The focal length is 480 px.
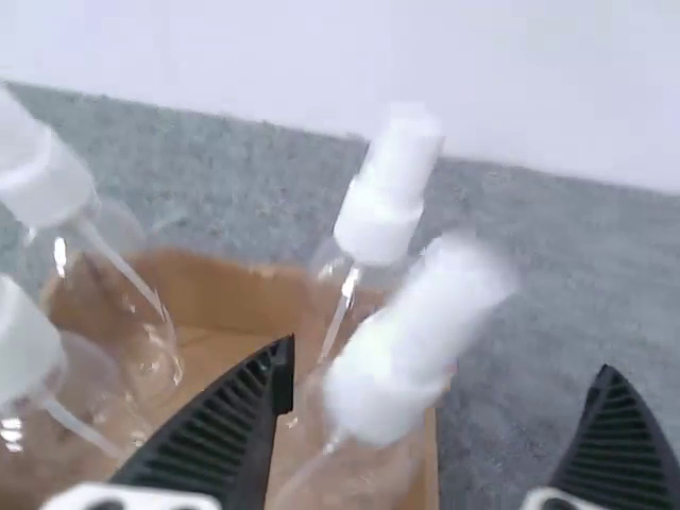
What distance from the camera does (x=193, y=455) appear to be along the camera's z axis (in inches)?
3.38

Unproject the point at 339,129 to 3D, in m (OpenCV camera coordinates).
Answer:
(-0.010, -0.120, 0.451)

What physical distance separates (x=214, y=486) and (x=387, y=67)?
386mm

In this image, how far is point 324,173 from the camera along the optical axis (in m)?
0.425

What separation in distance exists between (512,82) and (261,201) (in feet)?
0.758

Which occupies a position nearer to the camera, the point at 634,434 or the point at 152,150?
the point at 634,434

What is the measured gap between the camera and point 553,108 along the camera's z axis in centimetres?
41.0

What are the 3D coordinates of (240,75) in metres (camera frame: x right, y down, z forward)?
(-0.097, -0.159, 0.425)

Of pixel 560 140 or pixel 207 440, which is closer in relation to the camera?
pixel 207 440

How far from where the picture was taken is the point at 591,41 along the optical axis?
359mm

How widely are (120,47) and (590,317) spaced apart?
43.7 cm

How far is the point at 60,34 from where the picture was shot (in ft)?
1.352

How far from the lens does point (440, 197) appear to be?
413mm

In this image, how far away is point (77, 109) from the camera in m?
0.438

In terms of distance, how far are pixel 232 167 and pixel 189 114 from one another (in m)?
0.080

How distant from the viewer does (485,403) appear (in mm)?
294

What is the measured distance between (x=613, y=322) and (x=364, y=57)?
0.283 metres

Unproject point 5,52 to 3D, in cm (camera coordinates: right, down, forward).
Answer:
(-31.0, -18.3, 42.7)

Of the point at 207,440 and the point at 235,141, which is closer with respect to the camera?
the point at 207,440

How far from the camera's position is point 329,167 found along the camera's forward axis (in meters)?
0.431

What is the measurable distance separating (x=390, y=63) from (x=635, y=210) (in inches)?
9.56
